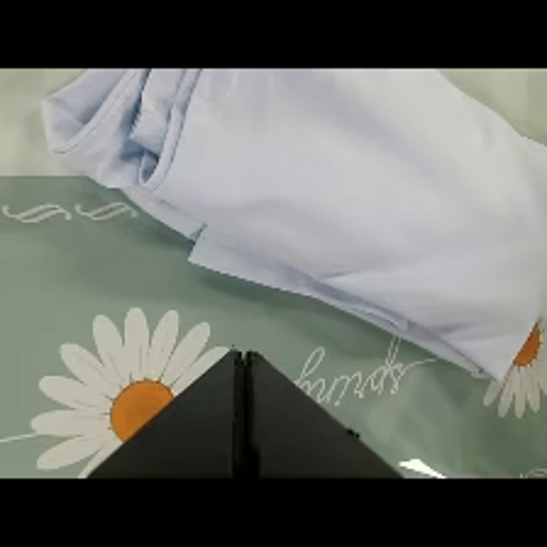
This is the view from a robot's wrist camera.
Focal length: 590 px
- Does the camera see the spot at pixel (426, 382) from a shorter distance than the spot at pixel (211, 228)?
- no
- How far away does the spot at pixel (135, 240) sit from the point where this was shot?
- 32.0 centimetres
- Is the spot at pixel (272, 277) in excess of 20 centimetres from the lens?
- yes
- Please tell me the depth of the spot at pixel (40, 401) as seen from the camera.
- 30.4 centimetres
